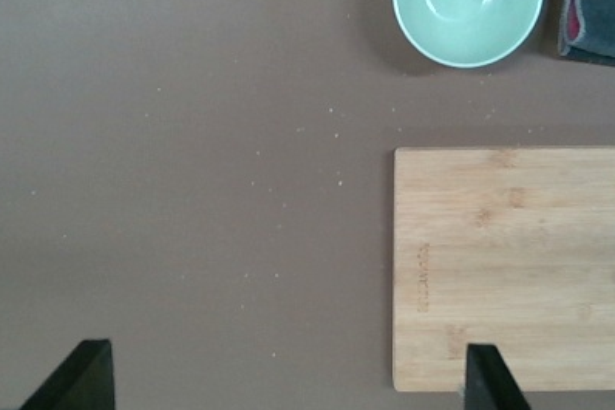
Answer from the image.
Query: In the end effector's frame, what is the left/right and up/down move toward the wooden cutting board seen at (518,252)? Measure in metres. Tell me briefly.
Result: The gripper should go 0.184m right and 0.088m down.
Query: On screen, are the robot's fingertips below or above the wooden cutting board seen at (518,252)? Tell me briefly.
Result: In the frame, the robot's fingertips are below the wooden cutting board seen at (518,252).
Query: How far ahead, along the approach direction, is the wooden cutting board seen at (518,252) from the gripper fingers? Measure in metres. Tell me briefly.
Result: Still 0.377m.
